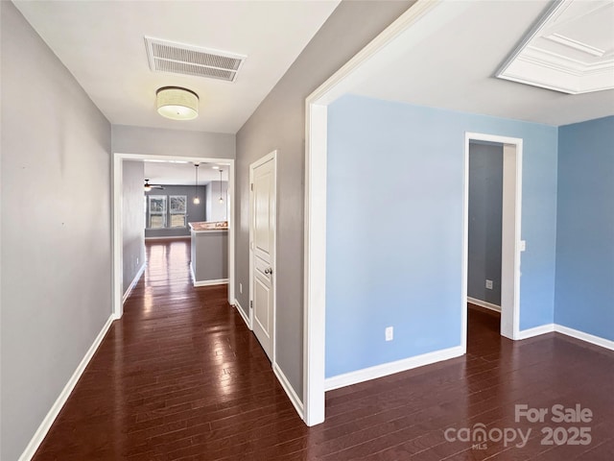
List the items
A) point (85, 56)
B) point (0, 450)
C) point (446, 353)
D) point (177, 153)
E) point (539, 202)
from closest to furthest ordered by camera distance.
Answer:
point (0, 450) → point (85, 56) → point (446, 353) → point (539, 202) → point (177, 153)

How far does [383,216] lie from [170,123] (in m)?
3.12

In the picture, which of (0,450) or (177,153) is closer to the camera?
(0,450)

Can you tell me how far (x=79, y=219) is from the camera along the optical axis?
2600 millimetres

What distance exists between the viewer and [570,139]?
3332 millimetres

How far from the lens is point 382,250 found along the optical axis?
253cm

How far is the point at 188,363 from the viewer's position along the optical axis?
9.23 ft

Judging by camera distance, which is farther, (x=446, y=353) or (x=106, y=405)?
(x=446, y=353)

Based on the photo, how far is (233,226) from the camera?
14.6ft

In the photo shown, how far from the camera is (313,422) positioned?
198 centimetres

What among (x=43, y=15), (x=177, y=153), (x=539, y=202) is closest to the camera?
(x=43, y=15)

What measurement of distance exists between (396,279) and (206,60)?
7.80ft

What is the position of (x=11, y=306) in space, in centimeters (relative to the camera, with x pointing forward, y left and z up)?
(157, 160, -41)

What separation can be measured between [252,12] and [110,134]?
3103 mm

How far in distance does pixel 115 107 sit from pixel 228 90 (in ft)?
4.75

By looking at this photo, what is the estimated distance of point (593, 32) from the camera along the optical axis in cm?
190

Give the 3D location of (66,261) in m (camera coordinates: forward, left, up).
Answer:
(2.31, 1.92, -0.25)

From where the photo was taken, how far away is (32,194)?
1.78 metres

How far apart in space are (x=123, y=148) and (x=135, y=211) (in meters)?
2.51

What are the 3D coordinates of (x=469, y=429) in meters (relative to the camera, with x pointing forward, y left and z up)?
(1.95, -1.10, -1.34)

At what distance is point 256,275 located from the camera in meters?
3.27

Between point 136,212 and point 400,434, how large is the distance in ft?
20.5
